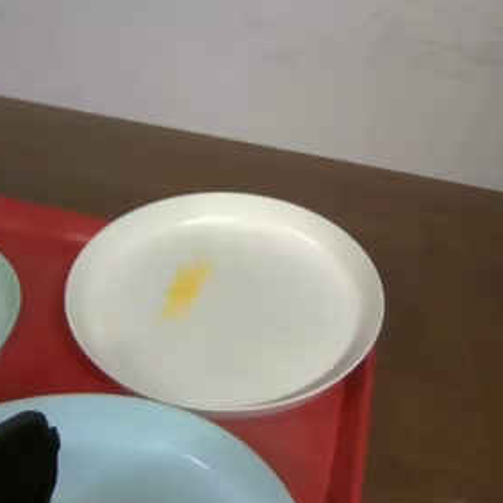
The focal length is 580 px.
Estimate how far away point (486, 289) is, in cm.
45.1
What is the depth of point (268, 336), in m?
0.348
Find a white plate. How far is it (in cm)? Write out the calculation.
Location: (223, 302)
Endpoints: (78, 259), (372, 345)
Size in the image = sqrt((372 - 78)^2 + (345 - 259)^2) = 306 px
True size ≈ 18.4 cm
Distance = focal length * true size / size in the image = 580 * 18.4 / 306 = 34.9 cm
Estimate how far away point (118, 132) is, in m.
0.588
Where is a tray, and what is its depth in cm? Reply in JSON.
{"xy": [307, 439], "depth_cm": 29.5}
